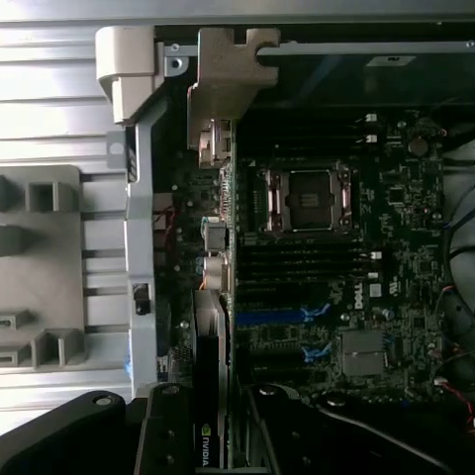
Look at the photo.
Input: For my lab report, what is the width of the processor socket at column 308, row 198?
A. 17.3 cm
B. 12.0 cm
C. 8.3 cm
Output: C.
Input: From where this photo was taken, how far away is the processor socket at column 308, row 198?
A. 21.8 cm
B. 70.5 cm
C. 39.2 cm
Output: C.
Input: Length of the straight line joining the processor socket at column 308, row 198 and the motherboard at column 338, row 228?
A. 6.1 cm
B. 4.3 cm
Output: B.
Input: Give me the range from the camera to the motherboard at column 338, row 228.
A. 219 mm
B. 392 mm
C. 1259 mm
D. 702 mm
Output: B.
